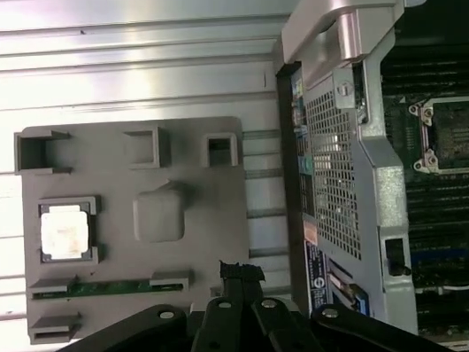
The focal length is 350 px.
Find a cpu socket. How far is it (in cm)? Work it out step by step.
Pixel: (461, 127)
Edges: (455, 96), (460, 172)
Span in pixels = √((460 - 455)² + (172 - 96)²) = 76 px
Actual span ≈ 7.5 cm
Depth = focal length · actual span / span in pixels = 350 · 7.5 / 76 = 34.5 cm
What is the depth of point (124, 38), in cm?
35.5
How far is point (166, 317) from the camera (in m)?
0.11
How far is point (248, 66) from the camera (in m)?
0.36
